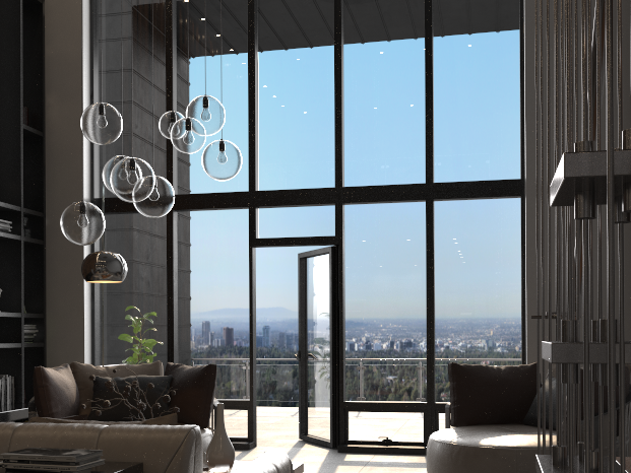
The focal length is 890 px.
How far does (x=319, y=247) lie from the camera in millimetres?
26654

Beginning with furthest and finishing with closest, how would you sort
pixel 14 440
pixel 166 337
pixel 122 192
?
pixel 166 337 → pixel 122 192 → pixel 14 440

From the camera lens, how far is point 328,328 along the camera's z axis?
8733mm

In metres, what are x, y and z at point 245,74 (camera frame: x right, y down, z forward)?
(-0.70, -1.59, 9.03)

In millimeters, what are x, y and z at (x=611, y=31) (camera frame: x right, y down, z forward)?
(293, -201, 929)

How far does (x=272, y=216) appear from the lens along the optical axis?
8816mm

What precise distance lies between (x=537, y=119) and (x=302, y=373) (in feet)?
23.3

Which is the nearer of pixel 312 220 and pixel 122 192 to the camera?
pixel 122 192

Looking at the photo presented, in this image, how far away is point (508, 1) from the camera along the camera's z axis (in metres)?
8.60

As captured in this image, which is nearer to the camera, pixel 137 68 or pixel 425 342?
pixel 425 342

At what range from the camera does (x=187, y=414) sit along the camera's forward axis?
6.78 meters

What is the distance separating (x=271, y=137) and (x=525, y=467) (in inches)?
174

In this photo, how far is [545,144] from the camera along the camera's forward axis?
8.13 meters

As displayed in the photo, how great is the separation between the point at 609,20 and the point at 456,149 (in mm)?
7702

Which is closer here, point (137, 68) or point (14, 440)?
point (14, 440)

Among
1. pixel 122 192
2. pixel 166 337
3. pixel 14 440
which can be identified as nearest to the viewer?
pixel 14 440

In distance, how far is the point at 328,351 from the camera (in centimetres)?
871

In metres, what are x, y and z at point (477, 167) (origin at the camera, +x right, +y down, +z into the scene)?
(1.50, -0.62, 8.49)

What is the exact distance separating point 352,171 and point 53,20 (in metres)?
3.43

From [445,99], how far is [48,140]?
13.0 ft

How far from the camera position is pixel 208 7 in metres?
9.18

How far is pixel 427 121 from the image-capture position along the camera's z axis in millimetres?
8520

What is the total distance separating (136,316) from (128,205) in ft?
3.70
